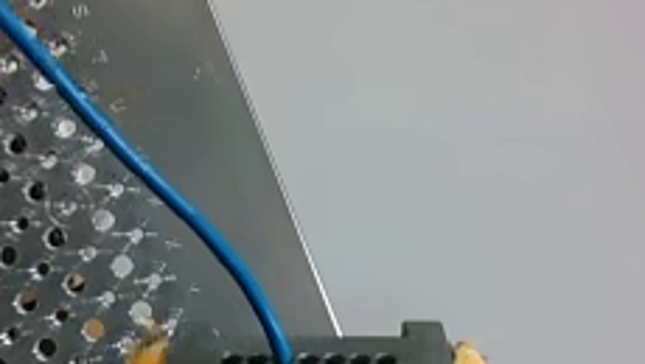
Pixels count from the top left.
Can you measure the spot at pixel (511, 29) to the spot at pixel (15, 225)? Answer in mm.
228 mm.

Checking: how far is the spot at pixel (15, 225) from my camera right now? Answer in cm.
32.9 cm.

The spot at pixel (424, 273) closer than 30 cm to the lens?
No.

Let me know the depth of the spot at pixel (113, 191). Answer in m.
0.336 m.

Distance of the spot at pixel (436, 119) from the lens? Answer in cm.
37.8 cm.

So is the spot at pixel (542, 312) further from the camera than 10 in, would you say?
Yes.

